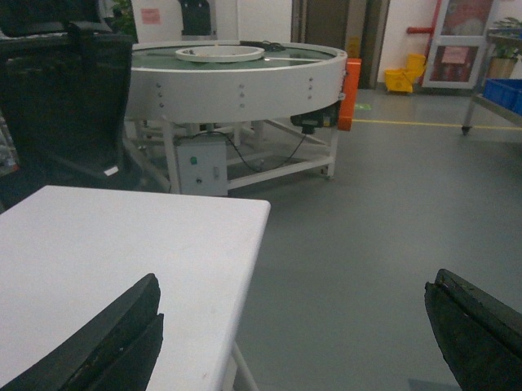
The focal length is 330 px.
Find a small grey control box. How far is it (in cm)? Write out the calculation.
Pixel: (201, 154)
Edges: (178, 166), (226, 164)
Size in the image = √((226 − 178)² + (166 − 164)²) = 48 px
Real size ≈ 25.2 cm
Depth = focal length × real size ÷ size in the image = 330 × 25.2 ÷ 48 = 173.2 cm
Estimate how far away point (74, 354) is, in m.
0.069
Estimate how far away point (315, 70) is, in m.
1.692
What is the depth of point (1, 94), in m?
0.914
